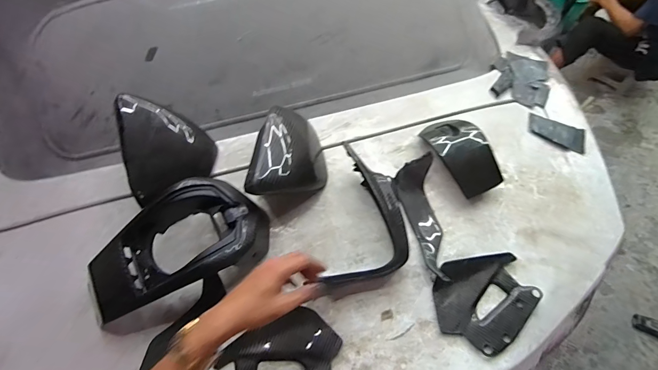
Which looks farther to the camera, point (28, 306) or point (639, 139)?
point (639, 139)

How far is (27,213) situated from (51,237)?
0.09m

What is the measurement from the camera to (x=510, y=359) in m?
0.54

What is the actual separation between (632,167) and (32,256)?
8.742 feet

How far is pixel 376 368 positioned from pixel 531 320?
282mm

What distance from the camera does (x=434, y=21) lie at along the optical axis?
79.2 centimetres

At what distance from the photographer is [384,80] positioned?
0.78 metres

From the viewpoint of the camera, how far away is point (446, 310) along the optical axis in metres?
0.56

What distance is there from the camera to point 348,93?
76.3cm

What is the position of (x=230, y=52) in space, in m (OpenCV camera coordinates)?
(-0.205, -0.276, 0.695)

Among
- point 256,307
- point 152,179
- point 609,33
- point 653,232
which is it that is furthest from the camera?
point 609,33

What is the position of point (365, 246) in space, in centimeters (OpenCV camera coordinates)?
(6.8, 11.3, 61.9)

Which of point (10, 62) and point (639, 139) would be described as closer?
point (10, 62)

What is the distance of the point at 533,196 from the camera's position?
0.73 metres

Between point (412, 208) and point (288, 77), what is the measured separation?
387mm

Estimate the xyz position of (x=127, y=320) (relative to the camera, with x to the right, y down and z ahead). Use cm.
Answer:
(-34.2, 22.9, 56.6)

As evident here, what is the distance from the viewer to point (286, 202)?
648 millimetres

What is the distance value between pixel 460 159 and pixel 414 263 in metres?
0.24

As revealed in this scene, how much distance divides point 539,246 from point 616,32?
2.09m

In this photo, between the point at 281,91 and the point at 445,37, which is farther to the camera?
the point at 445,37

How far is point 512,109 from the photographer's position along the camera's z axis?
0.83 m

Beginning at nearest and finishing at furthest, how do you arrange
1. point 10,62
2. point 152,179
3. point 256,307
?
point 256,307 → point 152,179 → point 10,62

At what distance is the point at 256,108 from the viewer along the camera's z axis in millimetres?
735
